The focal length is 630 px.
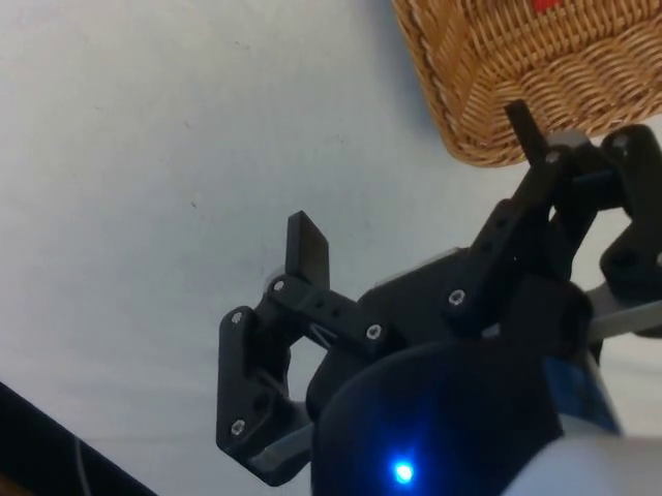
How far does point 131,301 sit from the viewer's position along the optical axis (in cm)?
55.7

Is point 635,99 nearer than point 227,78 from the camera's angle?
Yes

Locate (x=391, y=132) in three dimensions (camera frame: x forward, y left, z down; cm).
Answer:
(44.6, -4.1, -9.0)

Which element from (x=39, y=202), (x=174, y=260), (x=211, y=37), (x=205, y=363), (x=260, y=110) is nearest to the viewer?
(x=211, y=37)

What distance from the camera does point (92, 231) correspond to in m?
0.502

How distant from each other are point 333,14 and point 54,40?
0.175m

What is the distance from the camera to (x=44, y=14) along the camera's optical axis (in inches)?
15.16

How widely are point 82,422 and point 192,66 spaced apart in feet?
1.457

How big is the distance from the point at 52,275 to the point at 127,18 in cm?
24.4

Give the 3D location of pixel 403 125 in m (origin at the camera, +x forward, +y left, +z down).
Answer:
(0.442, -0.050, -0.094)

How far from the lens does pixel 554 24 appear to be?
1.256 ft

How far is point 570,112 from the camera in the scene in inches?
15.15

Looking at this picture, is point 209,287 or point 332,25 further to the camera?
point 209,287

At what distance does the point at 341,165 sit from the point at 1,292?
0.319 metres

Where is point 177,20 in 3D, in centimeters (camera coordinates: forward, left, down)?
(38.9, 9.5, -14.7)

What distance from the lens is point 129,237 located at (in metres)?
0.507

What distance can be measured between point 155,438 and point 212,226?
324 mm

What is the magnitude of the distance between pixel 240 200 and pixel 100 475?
457 millimetres

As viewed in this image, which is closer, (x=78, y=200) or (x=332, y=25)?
(x=332, y=25)

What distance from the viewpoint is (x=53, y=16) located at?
15.18 inches

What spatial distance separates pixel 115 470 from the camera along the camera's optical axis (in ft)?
2.476

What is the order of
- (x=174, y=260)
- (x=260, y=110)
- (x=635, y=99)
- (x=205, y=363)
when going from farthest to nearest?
(x=205, y=363) > (x=174, y=260) > (x=260, y=110) > (x=635, y=99)

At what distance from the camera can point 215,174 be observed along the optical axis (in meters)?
0.467
